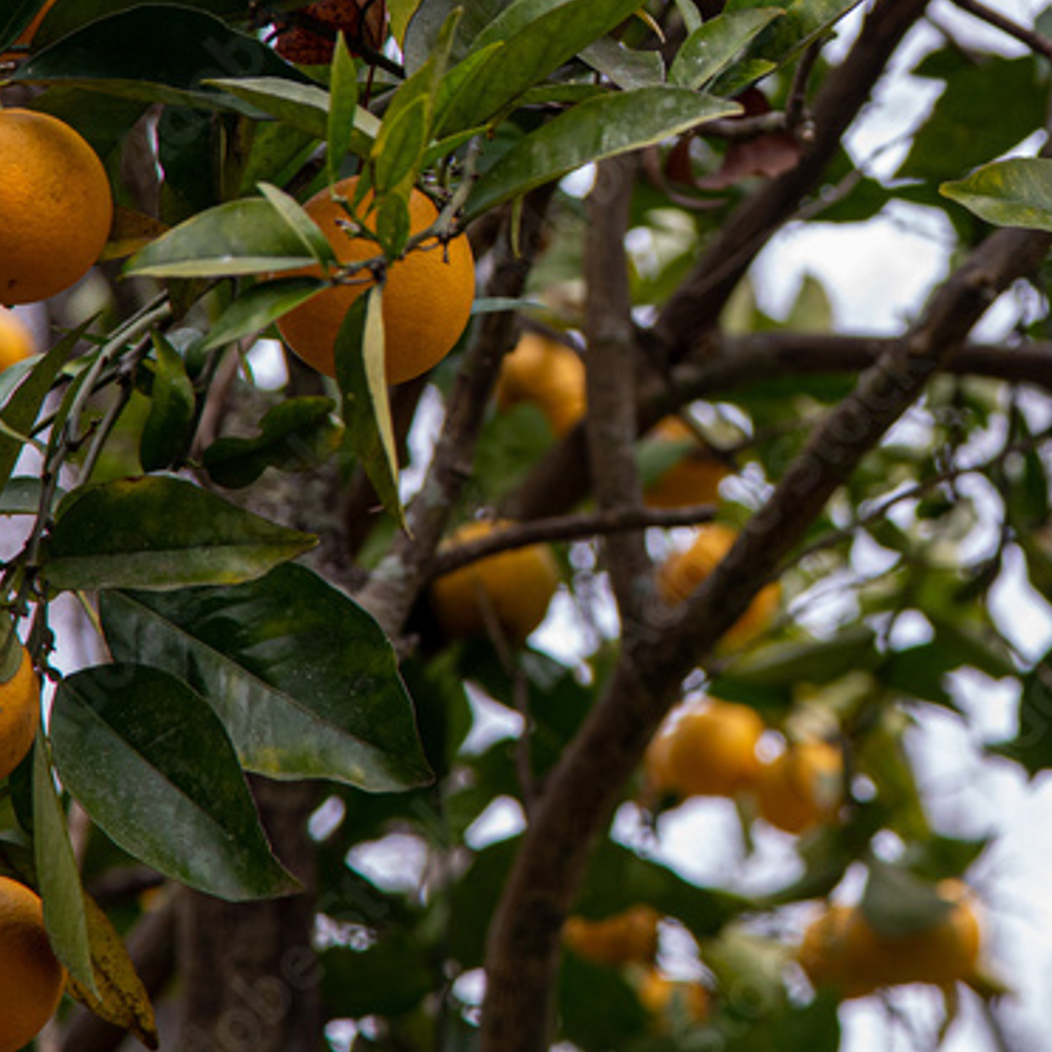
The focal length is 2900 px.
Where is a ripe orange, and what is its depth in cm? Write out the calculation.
Position in the image: (405, 292)
Edges: (298, 272), (470, 301)
Apparent size = √((470 − 298)² + (301 − 272)²) = 174 px
Physical size ≈ 6.2 cm
Depth = focal length × physical size / apparent size = 2900 × 6.2 / 174 = 103.3 cm
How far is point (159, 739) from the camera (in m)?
1.034
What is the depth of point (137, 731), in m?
1.038
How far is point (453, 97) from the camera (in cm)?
96.1
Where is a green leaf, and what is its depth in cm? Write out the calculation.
Position in the image: (284, 674)
Edges: (114, 592), (428, 759)
Apparent size = √((428 − 114)² + (759 − 592)²) = 356 px
Physical size ≈ 13.0 cm
Depth = focal length × physical size / apparent size = 2900 × 13.0 / 356 = 105.9 cm
